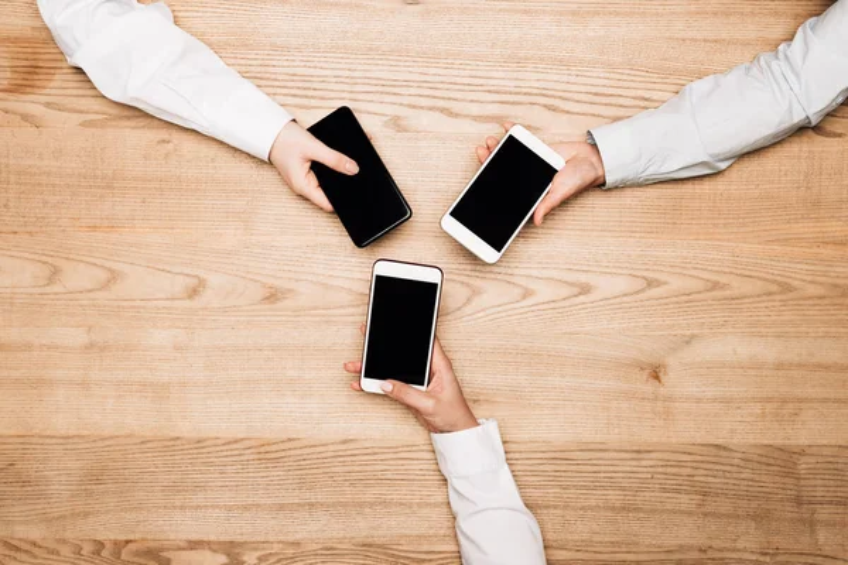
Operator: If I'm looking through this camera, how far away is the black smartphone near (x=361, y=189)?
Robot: 42.8 in.
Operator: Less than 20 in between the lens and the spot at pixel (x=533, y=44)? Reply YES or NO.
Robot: NO.
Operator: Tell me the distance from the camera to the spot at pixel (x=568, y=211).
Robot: 43.9 in.
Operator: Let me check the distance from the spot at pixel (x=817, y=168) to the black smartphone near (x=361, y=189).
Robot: 19.9 in.
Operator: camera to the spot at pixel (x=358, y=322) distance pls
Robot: 43.7 in.
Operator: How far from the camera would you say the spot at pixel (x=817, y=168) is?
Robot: 44.4 in.
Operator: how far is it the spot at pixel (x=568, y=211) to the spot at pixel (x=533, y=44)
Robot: 7.5 in.
